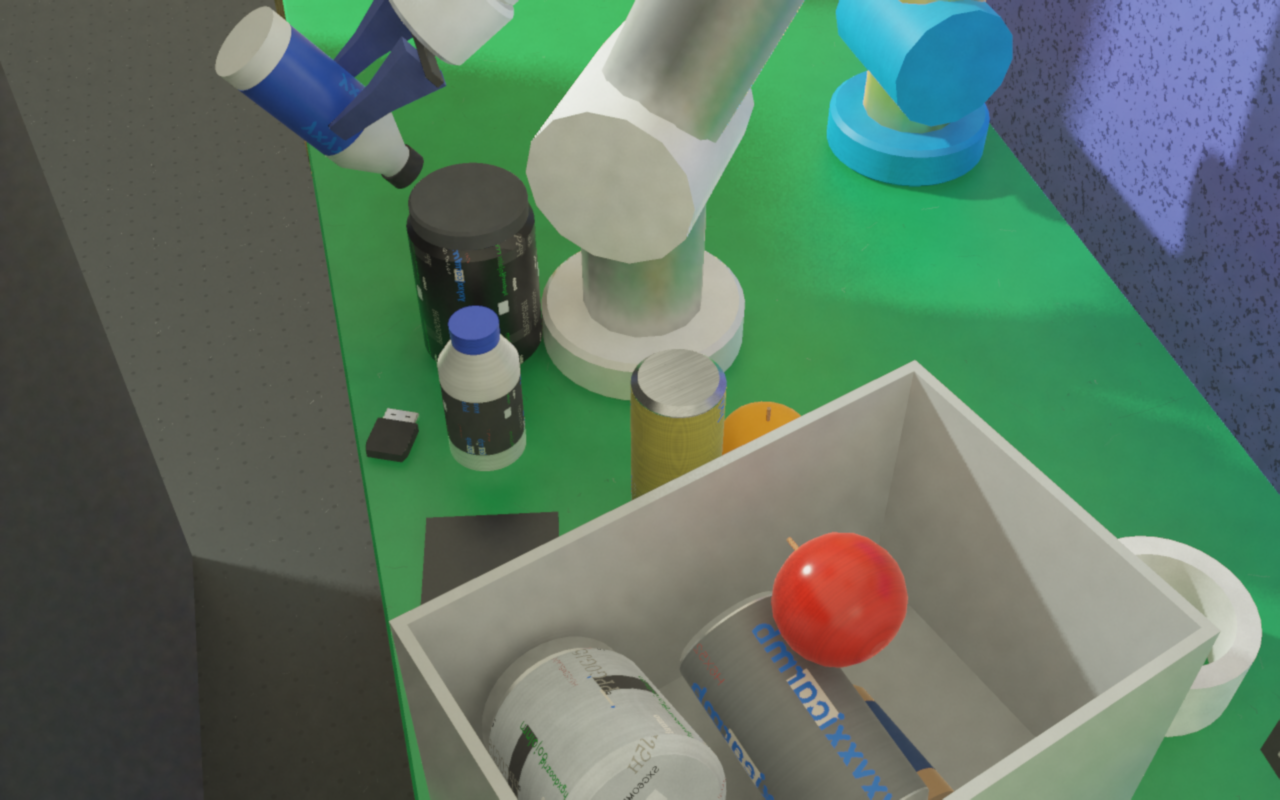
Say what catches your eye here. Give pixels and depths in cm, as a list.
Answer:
- bottle (481,392): 82.2 cm

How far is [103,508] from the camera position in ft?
4.683

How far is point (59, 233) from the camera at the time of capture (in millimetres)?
1471

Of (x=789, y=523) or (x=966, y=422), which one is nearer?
(x=966, y=422)

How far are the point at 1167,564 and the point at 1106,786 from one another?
173mm

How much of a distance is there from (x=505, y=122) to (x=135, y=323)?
134.7 cm

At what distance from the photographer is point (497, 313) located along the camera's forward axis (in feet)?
2.922

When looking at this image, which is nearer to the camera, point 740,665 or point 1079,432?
point 740,665

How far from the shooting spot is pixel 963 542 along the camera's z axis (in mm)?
720

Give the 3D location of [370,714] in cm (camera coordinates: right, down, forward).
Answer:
(-34.9, 40.7, 175.1)

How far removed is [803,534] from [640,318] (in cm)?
22.3

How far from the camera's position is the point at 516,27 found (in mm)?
1254

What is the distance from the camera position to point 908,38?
0.996m

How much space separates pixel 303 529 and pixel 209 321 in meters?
0.505

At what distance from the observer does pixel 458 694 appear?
0.645m

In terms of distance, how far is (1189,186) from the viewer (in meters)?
1.177

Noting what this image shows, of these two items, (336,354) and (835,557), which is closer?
(835,557)

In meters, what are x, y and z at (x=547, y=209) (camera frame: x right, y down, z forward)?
(-0.057, -0.118, 0.835)
